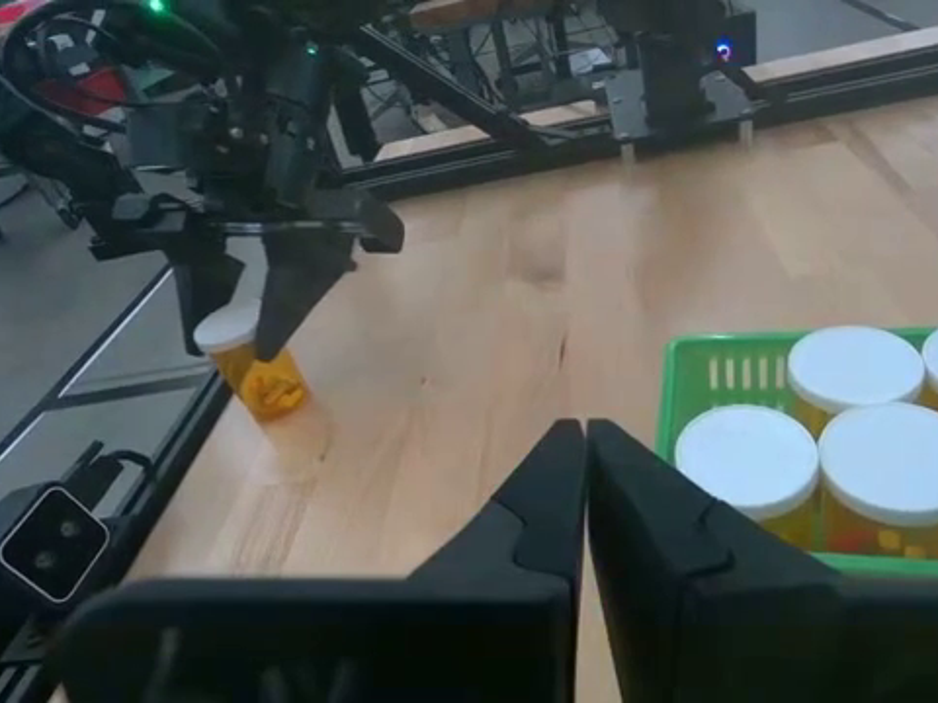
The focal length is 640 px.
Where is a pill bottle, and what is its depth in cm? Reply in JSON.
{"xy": [852, 364], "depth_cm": 23.1}
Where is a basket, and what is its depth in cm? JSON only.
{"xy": [722, 368], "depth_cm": 28.0}
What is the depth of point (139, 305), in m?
2.629
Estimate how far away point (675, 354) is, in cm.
27.4
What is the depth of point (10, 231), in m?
3.960
